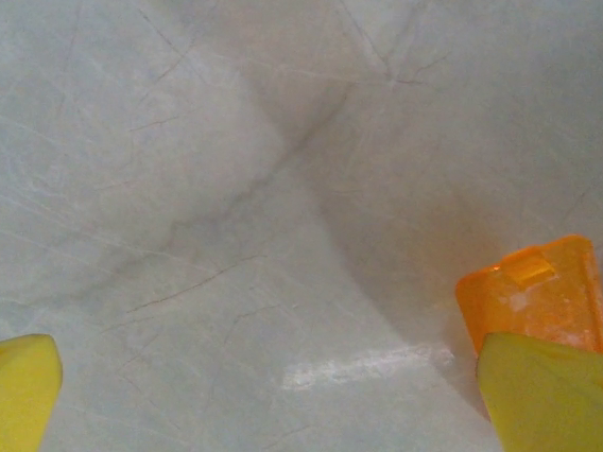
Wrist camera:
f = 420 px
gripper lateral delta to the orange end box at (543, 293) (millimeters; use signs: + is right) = 75
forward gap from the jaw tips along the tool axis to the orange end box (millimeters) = 21
